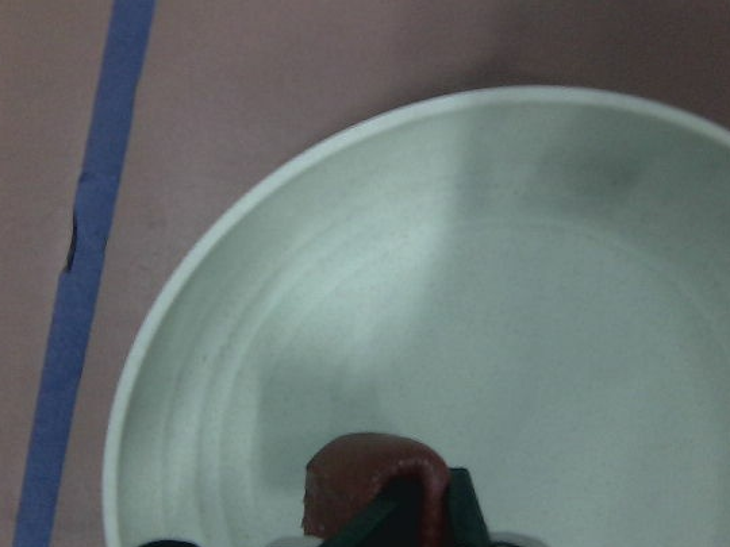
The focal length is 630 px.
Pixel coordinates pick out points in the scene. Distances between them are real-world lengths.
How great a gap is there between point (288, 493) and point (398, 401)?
4.0 centimetres

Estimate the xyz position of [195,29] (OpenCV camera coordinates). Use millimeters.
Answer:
(-42, -61, 156)

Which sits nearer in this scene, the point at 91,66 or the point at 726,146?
the point at 726,146

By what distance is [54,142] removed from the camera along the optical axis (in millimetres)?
160

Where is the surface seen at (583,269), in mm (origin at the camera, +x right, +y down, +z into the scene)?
(58, -1, 164)

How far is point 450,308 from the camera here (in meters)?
0.165

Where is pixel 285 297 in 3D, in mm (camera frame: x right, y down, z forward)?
(-20, 6, 161)

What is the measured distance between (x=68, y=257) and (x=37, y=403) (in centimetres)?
4.2

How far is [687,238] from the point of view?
0.159 metres

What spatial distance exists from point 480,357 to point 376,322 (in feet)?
0.098

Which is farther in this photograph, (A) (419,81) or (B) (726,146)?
(A) (419,81)

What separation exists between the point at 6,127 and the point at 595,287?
15.7 cm

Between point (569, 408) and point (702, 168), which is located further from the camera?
point (569, 408)

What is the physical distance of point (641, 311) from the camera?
16.6 cm

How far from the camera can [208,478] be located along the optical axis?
16.7 centimetres

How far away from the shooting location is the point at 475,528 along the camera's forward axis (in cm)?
12.6

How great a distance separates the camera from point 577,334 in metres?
0.167

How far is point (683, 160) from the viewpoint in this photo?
5.67 inches

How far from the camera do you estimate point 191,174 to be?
162 mm

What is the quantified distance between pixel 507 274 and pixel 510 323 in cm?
1.3

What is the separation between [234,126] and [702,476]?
160mm
